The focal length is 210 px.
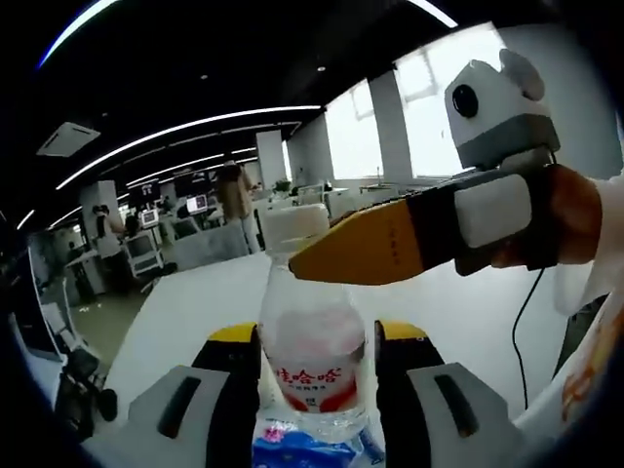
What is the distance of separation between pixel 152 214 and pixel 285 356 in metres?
3.768

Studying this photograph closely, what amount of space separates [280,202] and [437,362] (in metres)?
3.308

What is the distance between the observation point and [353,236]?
65 mm

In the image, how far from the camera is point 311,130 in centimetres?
508.7

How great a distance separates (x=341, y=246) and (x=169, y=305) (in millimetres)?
826

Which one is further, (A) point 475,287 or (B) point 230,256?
(B) point 230,256

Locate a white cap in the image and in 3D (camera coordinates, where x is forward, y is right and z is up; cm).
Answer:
[292,226], at (8.9, -1.1, 0.2)

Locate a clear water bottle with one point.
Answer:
(312,361)

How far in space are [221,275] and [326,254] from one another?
889 millimetres

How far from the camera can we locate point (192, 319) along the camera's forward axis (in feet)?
1.706

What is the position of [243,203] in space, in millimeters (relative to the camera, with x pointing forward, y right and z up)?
(2539, -969, 367)

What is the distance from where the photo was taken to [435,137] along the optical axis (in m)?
2.106

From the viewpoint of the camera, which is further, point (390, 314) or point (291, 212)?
point (390, 314)

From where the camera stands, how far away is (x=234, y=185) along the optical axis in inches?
95.91

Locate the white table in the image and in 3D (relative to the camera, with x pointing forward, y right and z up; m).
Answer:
(468, 312), at (0.379, 0.370, -0.199)

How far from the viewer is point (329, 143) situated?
451.3 centimetres

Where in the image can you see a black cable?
(514,329)

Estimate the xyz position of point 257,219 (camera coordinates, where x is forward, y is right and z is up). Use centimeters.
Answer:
(311.9, -93.6, 18.3)

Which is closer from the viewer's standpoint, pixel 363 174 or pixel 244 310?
pixel 244 310

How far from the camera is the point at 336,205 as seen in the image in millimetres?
3534

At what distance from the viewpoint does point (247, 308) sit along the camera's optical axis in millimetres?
568
